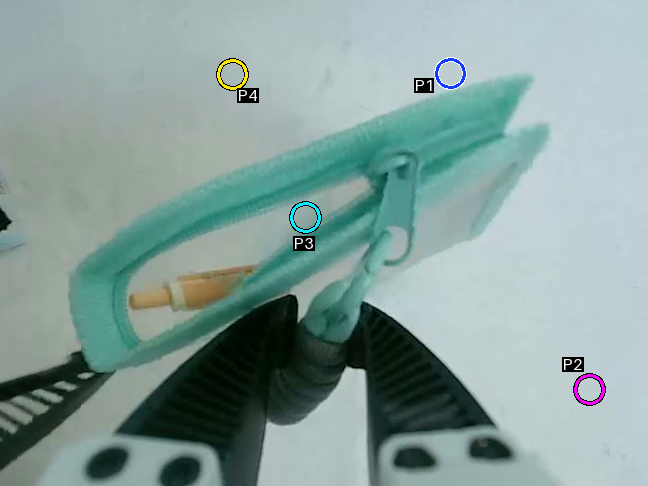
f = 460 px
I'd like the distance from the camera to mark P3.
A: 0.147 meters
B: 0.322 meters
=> B
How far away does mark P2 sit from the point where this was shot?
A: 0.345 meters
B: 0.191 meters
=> A
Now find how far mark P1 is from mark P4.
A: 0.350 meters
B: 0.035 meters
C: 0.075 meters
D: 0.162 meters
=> D
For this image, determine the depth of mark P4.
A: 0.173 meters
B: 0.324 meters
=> B
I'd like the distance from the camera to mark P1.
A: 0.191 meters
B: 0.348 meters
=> B
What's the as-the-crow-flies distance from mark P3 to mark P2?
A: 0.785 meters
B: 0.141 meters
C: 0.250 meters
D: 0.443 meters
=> C
